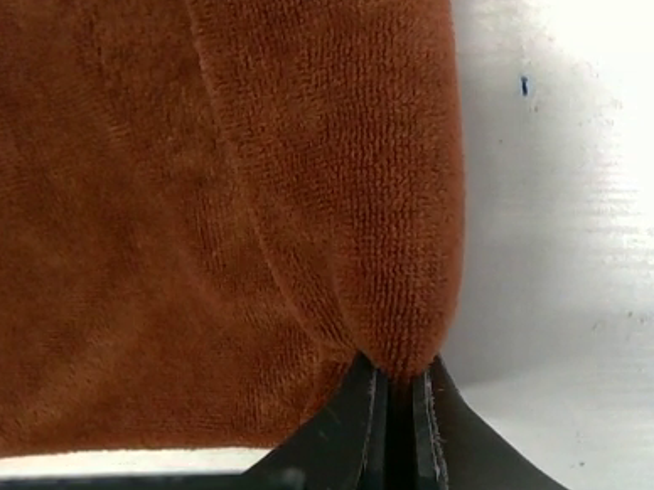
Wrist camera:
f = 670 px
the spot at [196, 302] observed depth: 0.17 m
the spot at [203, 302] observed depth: 0.17 m
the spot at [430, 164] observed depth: 0.13 m
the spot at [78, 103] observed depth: 0.17 m
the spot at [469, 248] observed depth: 0.16 m
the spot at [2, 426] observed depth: 0.20 m
